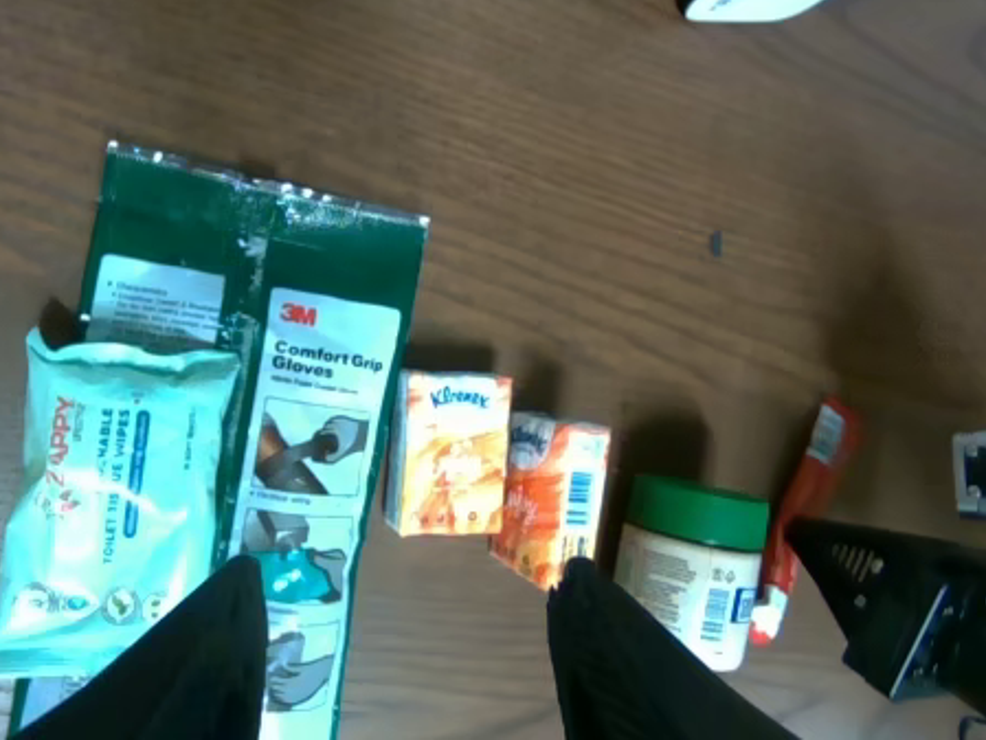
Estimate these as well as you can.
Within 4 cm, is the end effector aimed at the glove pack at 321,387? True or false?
False

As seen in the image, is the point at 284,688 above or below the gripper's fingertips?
Below.

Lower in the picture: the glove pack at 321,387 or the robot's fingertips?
The robot's fingertips.

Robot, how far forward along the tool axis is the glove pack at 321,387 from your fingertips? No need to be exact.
0.20 m forward.

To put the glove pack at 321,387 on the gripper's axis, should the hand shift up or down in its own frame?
Down.

